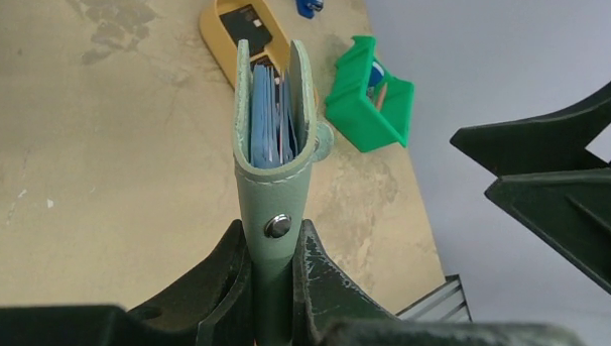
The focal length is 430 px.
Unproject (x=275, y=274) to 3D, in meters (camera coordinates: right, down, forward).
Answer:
(-0.007, 0.024, 0.105)

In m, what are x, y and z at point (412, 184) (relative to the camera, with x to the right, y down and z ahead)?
(0.198, 0.020, 0.805)

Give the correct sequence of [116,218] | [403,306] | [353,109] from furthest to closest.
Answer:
[403,306] → [353,109] → [116,218]

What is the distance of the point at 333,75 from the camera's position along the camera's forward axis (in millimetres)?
710

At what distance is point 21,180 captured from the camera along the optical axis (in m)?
0.347

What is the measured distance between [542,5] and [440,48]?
0.579 ft

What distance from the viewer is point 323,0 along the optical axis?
68.1 cm

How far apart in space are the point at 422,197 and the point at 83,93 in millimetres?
627

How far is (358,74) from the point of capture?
2.110 ft

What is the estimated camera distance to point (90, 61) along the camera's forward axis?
0.415m

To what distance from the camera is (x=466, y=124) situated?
77.7cm

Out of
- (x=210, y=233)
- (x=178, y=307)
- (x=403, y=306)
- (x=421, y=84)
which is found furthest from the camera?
(x=421, y=84)

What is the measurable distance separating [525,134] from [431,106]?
544mm

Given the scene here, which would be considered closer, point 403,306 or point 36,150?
point 36,150

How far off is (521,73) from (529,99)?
4.5cm

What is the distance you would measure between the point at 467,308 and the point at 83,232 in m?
0.690

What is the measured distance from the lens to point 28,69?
14.61 inches

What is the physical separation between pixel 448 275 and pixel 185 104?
23.21 inches

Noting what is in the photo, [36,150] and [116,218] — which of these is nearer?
[36,150]

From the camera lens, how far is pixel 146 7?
47.7 cm

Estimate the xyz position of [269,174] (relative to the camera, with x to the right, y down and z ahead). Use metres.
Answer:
(-0.007, 0.000, 0.089)

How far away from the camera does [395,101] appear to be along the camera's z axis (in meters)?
0.731

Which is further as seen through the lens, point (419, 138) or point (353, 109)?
point (419, 138)
